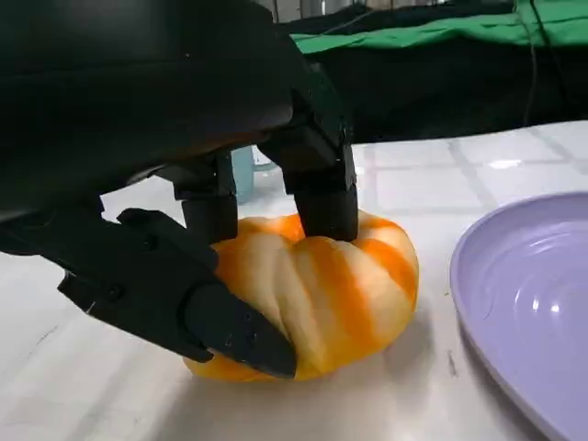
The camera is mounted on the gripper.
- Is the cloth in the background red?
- No, it's green.
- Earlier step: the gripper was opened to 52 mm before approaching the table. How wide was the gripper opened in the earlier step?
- 52 mm
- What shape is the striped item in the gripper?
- It is a rounded, puffy shape, like a bun.
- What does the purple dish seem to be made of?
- It seems to be made of smooth, glossy plastic.
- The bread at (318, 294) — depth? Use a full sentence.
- The bread at (318, 294) sits 13.0 centimetres from the camera.
